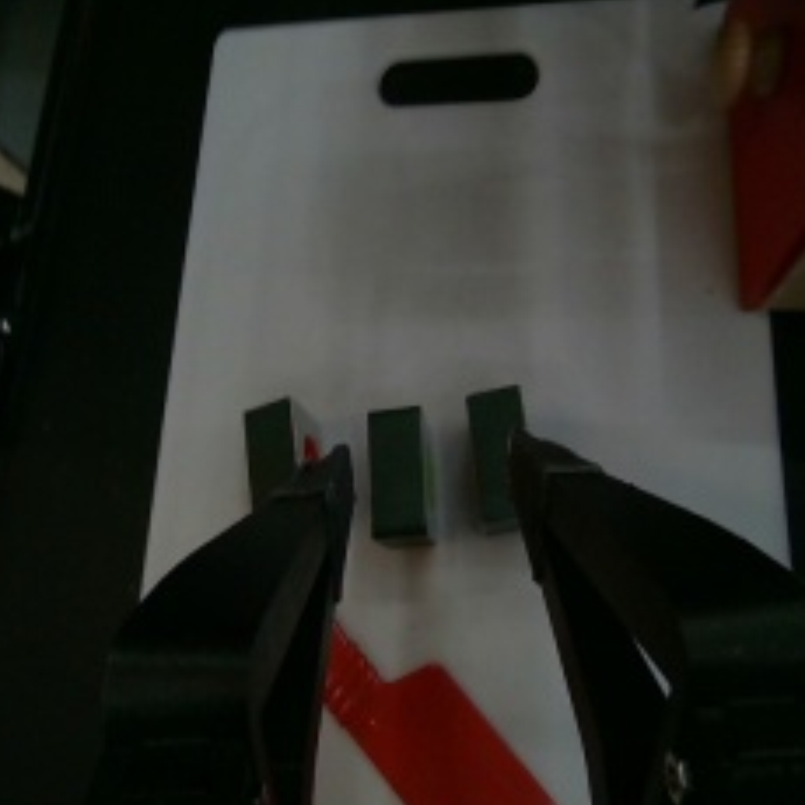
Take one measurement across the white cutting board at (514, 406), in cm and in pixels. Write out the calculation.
Real span: about 25.4 cm
Edges: (171, 363), (776, 439)
Span in the image = sqrt((776 - 171)^2 + (439 - 363)^2) = 610 px
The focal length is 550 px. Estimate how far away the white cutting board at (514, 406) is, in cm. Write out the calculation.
Depth = focal length * real span / span in the image = 550 * 25.4 / 610 = 22.9 cm
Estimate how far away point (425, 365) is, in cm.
23.4
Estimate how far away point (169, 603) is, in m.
0.078
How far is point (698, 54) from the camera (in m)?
0.247
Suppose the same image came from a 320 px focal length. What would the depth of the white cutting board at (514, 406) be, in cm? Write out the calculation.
Depth = focal length * real span / span in the image = 320 * 25.4 / 610 = 13.3 cm
